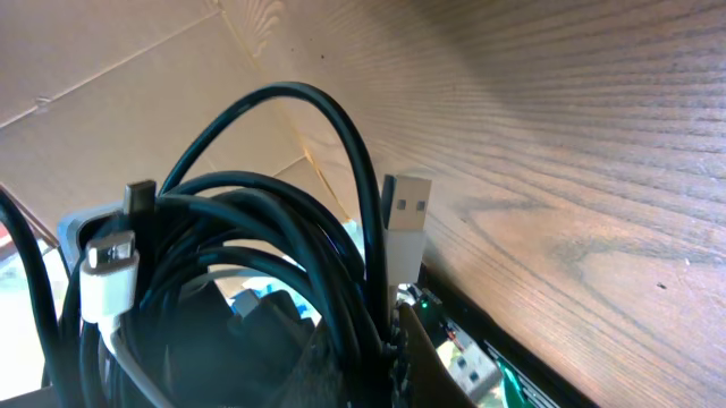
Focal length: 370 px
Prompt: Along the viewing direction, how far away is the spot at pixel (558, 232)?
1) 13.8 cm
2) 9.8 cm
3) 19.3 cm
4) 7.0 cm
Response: 3

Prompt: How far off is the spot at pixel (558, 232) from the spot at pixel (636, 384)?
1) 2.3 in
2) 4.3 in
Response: 2

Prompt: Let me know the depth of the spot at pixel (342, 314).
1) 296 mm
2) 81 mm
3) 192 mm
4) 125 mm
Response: 2

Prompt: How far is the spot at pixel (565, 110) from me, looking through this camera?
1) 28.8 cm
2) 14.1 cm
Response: 2

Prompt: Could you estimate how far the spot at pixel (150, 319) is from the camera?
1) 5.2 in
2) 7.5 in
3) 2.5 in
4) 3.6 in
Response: 1

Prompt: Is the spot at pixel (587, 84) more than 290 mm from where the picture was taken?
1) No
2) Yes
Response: 1

